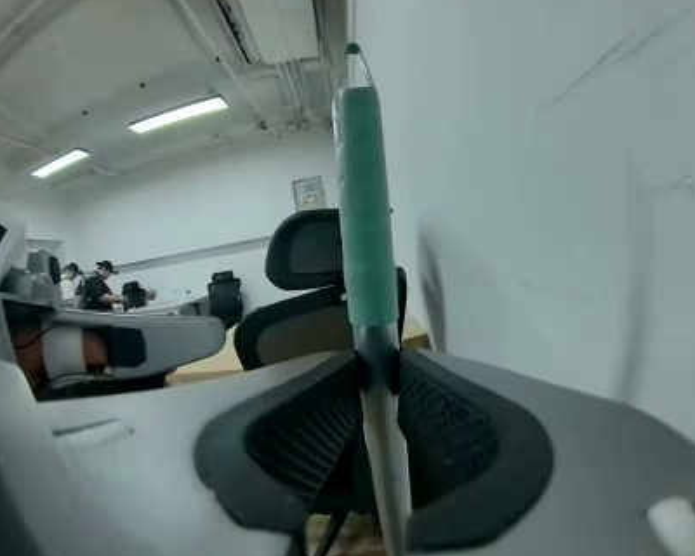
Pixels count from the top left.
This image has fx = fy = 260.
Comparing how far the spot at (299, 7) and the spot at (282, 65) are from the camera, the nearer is the spot at (299, 7).
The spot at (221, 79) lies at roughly 2.4 m from the camera.
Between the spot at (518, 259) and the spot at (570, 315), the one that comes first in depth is the spot at (570, 315).
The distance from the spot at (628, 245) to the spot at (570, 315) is 0.1 m.
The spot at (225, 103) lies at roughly 2.3 m from the camera.
